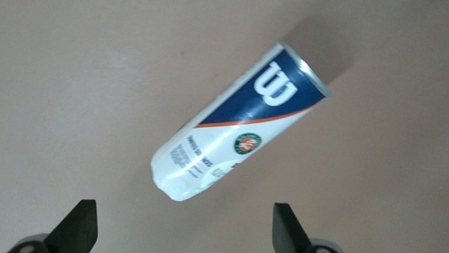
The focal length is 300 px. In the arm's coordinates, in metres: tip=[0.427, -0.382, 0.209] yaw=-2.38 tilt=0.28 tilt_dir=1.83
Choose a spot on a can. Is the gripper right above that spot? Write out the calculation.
Can: at (241, 123)
Going straight down, the gripper lands at: (214, 117)
Gap right in the picture ≈ 0.028 m
Gap up in the picture ≈ -0.001 m
Picture right, in the arm's axes = (cos(yaw), sin(yaw)) = (cos(-2.38), sin(-2.38)) = (-0.724, -0.690)
Picture up, in the arm's axes = (-sin(yaw), cos(yaw)) = (0.690, -0.724)
Move = gap right × picture right + gap up × picture up = 0.028 × (-0.724, -0.690) + (-0.001) × (0.690, -0.724) = (-0.021, -0.019) m
New position = tip + move = (0.427, -0.382) + (-0.021, -0.019) = (0.406, -0.401) m
Length of the move = √((-0.021)² + (-0.019)²) = 0.028 m
Lined up (within 0.02 m)? 0.028 ≥ 0.02, so no
